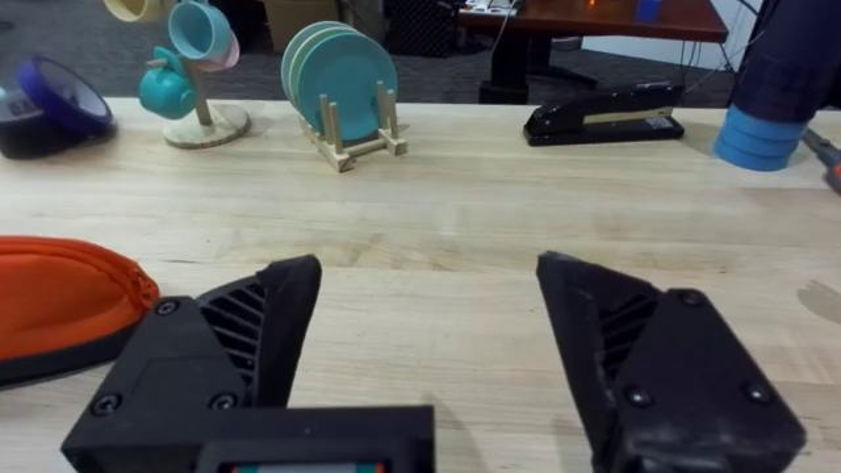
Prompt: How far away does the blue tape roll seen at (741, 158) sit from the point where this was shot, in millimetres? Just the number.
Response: 513

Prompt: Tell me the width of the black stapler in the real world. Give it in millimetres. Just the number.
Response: 58

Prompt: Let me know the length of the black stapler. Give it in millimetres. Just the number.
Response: 173

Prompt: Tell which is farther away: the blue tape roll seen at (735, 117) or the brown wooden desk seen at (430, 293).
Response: blue tape roll

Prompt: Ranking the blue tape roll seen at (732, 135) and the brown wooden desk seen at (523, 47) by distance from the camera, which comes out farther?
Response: brown wooden desk

